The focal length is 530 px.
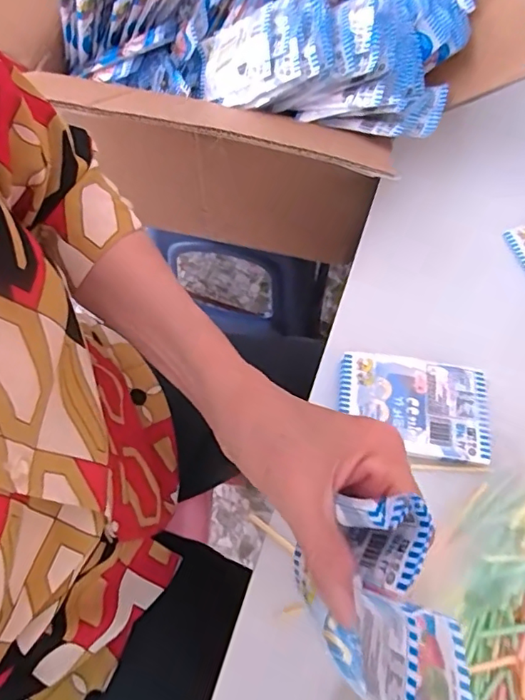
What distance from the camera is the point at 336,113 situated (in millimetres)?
473

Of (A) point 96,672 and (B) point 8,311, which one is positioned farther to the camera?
(A) point 96,672

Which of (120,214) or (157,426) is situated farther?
(157,426)

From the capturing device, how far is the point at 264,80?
45.9cm

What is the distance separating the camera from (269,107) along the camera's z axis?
1.654 ft

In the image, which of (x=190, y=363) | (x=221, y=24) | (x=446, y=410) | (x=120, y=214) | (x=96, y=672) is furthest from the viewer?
(x=221, y=24)

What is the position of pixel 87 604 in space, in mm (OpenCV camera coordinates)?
(-125, 175, 396)

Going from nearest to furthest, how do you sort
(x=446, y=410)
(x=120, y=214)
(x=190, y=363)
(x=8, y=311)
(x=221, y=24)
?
(x=8, y=311) < (x=190, y=363) < (x=120, y=214) < (x=446, y=410) < (x=221, y=24)

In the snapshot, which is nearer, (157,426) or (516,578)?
(516,578)

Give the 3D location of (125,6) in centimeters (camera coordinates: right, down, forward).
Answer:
(-14.4, -36.4, 50.9)

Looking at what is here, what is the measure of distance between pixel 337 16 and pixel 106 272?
1.067 feet

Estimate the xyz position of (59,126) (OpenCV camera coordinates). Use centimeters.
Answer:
(-13.3, -14.8, 32.5)

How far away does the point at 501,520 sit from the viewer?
0.375m

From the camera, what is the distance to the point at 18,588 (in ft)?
0.965

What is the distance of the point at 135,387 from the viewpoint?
0.524 m

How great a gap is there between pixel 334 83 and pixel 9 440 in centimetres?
39.7

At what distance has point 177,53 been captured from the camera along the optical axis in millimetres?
536

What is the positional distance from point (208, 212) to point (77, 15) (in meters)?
0.274

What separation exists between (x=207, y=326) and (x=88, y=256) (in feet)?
0.305

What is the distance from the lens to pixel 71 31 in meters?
0.548

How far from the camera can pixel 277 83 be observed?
45.4 centimetres

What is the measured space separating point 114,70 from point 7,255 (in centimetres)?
39.7

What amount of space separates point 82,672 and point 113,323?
295 millimetres
